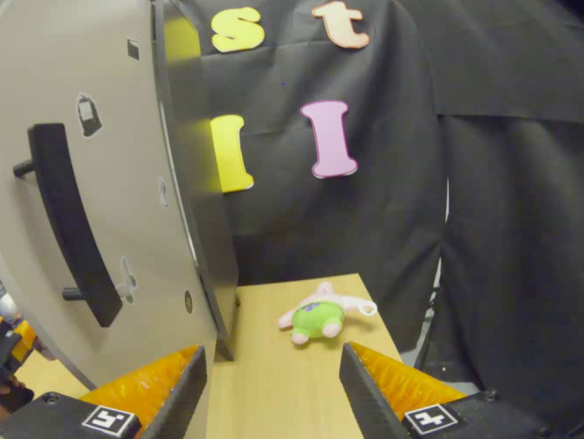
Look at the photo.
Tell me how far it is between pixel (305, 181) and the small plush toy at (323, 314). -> About 58.3 centimetres
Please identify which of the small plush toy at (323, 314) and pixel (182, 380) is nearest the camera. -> Pixel (182, 380)
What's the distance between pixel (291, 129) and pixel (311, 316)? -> About 73.6 centimetres
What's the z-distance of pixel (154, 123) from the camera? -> About 36.9 centimetres
